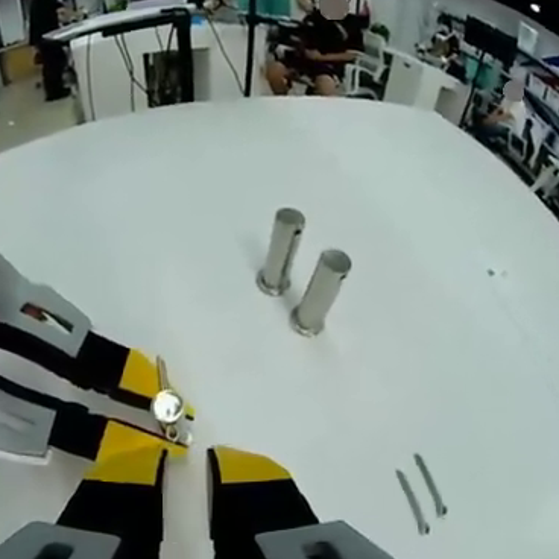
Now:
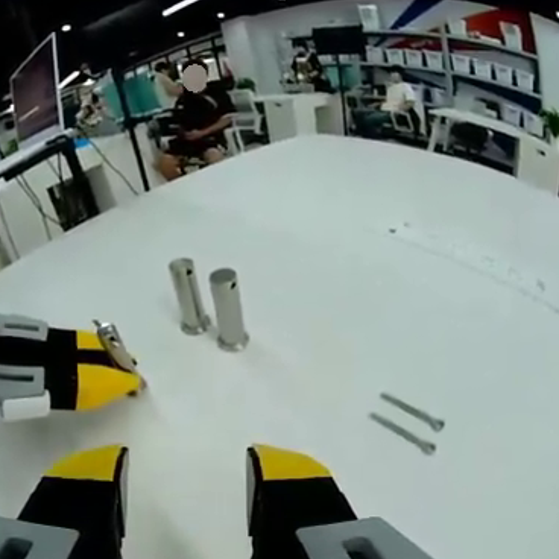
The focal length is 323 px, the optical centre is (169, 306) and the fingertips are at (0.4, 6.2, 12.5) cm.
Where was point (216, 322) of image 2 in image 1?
[301, 296]
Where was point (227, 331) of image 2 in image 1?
[306, 312]
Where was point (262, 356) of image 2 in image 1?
[328, 354]
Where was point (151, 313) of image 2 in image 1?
[228, 246]
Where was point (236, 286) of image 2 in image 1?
[343, 278]
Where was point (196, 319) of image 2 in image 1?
[278, 279]
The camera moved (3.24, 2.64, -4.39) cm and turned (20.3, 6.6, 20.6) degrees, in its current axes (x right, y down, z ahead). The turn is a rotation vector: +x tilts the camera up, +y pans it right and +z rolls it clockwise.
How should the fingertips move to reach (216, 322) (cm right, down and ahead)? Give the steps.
In image 1: (301, 296)
Lens distortion: too large to triangulate
Estimated depth ≈ 24.4 cm
Right of the camera = (x − centre x) × depth / focal length = (216 − 169) × 24.4 / 323 = 3.6 cm
Down from the camera = (y − centre y) × depth / focal length = (322 − 306) × 24.4 / 323 = 1.2 cm
From the fingertips = (right, down, depth) − fingertips = (3.6, 1.2, 24.4) − (0.4, 6.2, 12.5) = (3.2, -5.0, 11.9) cm
Between the fingers? no
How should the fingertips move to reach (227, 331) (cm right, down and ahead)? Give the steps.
In image 1: (306, 312)
Lens distortion: too large to triangulate
Estimated depth ≈ 23.9 cm
Right of the camera = (x − centre x) × depth / focal length = (227 − 169) × 23.9 / 323 = 4.3 cm
Down from the camera = (y − centre y) × depth / focal length = (331 − 306) × 23.9 / 323 = 1.8 cm
From the fingertips = (right, down, depth) − fingertips = (4.3, 1.8, 23.9) − (0.4, 6.2, 12.5) = (3.9, -4.4, 11.4) cm
Between the fingers? no
